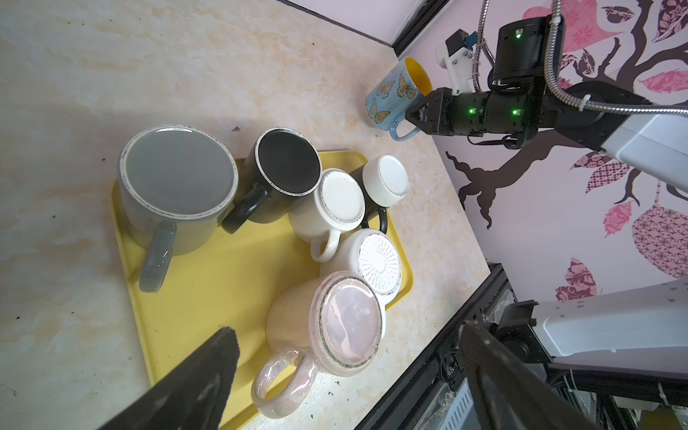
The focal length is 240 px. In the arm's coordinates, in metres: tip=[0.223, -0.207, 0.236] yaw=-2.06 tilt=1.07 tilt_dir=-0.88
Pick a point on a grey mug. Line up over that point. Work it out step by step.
Grey mug: at (177, 176)
Going straight down, the gripper lands at: (225, 343)
Error right in the image ≈ -0.078 m
Error up in the image ≈ 0.104 m
Image right, in the arm's axes = (cos(yaw), sin(yaw)) = (cos(-2.06), sin(-2.06)) = (-0.470, -0.883)
Image up, in the arm's axes = (-sin(yaw), cos(yaw)) = (0.883, -0.470)
Move = error right × image right + error up × image up = -0.078 × (-0.470, -0.883) + 0.104 × (0.883, -0.470) = (0.128, 0.020) m
Target = tip + move = (0.223, -0.207) + (0.128, 0.020) = (0.351, -0.187) m
Length of the move = √(0.128² + 0.020²) = 0.130 m
Lined up to begin with (within 0.02 m)? 0.130 ≥ 0.02, so no
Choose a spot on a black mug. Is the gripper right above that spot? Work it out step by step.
Black mug: at (280, 172)
Going straight down, the gripper lands at: (225, 343)
Error right in the image ≈ 0.004 m
Error up in the image ≈ 0.148 m
Image right, in the arm's axes = (cos(yaw), sin(yaw)) = (cos(-2.06), sin(-2.06)) = (-0.470, -0.883)
Image up, in the arm's axes = (-sin(yaw), cos(yaw)) = (0.883, -0.470)
Move = error right × image right + error up × image up = 0.004 × (-0.470, -0.883) + 0.148 × (0.883, -0.470) = (0.129, -0.073) m
Target = tip + move = (0.223, -0.207) + (0.129, -0.073) = (0.352, -0.280) m
Length of the move = √(0.129² + (-0.073)²) = 0.148 m
Lined up (within 0.02 m)? 0.148 ≥ 0.02, so no
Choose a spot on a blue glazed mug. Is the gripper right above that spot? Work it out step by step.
Blue glazed mug: at (405, 85)
Going straight down, the gripper lands at: (225, 343)
Error right in the image ≈ 0.193 m
Error up in the image ≈ 0.378 m
Image right, in the arm's axes = (cos(yaw), sin(yaw)) = (cos(-2.06), sin(-2.06)) = (-0.470, -0.883)
Image up, in the arm's axes = (-sin(yaw), cos(yaw)) = (0.883, -0.470)
Move = error right × image right + error up × image up = 0.193 × (-0.470, -0.883) + 0.378 × (0.883, -0.470) = (0.243, -0.348) m
Target = tip + move = (0.223, -0.207) + (0.243, -0.348) = (0.466, -0.555) m
Length of the move = √(0.243² + (-0.348)²) = 0.424 m
Lined up (within 0.02 m)? 0.424 ≥ 0.02, so no
